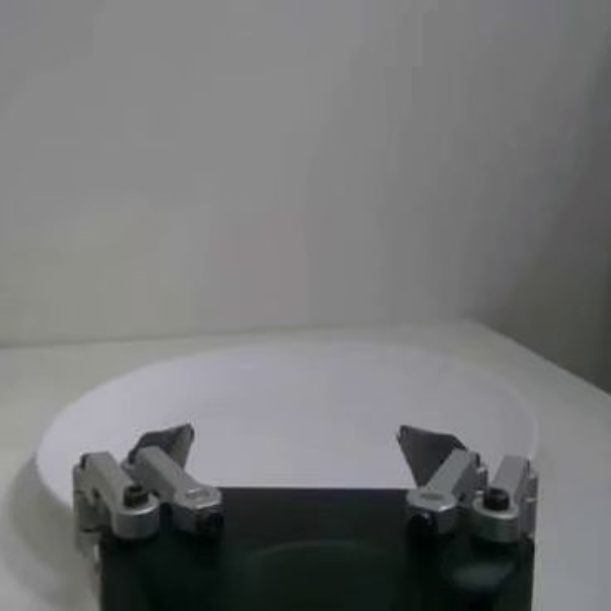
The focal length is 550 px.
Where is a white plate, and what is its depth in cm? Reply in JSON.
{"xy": [296, 407], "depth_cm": 45.0}
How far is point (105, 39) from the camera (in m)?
0.639
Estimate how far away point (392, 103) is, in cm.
69.1
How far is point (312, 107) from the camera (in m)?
0.680
